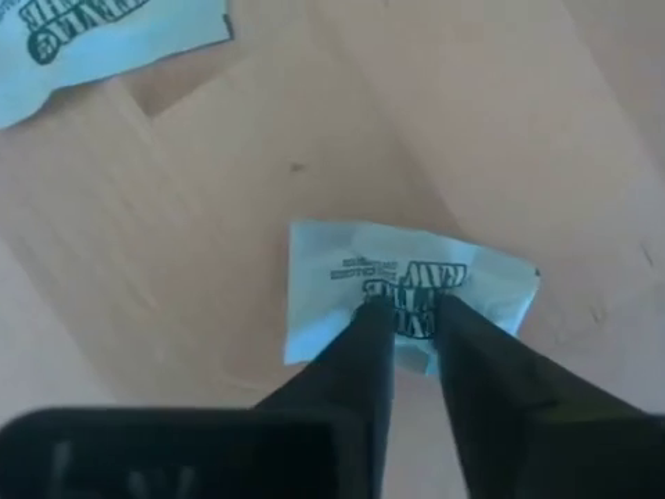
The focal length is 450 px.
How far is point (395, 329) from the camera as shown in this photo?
0.323 ft

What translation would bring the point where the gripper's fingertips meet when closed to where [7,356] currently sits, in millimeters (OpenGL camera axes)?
(-95, -7, -1)

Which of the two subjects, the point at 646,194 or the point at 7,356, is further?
the point at 7,356

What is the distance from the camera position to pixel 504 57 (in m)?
0.089

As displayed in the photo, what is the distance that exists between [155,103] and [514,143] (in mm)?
77

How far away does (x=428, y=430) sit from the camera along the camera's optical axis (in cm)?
9.8

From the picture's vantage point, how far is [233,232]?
0.100 meters

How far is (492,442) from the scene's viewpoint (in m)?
0.067

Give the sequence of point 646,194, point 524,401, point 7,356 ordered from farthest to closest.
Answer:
point 7,356
point 646,194
point 524,401

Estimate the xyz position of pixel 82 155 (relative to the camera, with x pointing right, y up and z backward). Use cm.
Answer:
(-5.4, 2.0, -10.2)

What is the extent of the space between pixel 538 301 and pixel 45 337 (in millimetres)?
110

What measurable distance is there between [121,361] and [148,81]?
62 millimetres

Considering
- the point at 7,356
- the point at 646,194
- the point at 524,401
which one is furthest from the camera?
the point at 7,356

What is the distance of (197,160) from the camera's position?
3.92 inches

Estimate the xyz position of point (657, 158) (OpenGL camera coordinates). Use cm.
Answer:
(6.8, 1.9, -8.7)

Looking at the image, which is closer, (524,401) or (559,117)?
(524,401)

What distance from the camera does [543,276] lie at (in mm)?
92

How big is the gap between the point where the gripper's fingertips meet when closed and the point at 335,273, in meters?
0.025

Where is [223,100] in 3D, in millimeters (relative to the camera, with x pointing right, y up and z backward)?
(-23, 32, -98)

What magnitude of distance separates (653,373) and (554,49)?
7.3 cm

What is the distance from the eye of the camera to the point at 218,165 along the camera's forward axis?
99 millimetres

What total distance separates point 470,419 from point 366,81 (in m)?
0.069

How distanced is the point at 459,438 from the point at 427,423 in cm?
1.4

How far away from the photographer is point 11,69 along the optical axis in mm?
102

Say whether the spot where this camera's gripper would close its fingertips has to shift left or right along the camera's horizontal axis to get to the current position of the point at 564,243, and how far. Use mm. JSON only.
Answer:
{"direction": "right", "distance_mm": 28}

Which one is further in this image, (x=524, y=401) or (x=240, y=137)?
(x=240, y=137)
